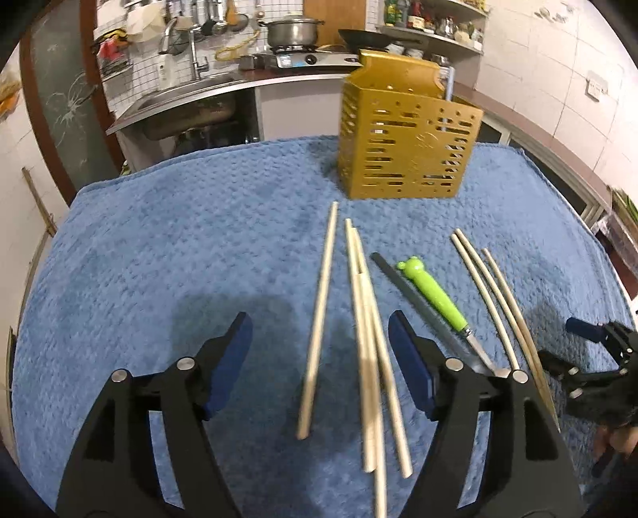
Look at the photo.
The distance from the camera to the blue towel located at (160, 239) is 228 mm.
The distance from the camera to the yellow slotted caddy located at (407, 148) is 229 mm.
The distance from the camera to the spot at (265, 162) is 326 mm.
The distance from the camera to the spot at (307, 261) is 216 mm.
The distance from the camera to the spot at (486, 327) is 174 mm.
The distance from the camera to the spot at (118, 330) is 157 mm.
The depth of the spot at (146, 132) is 728 mm.
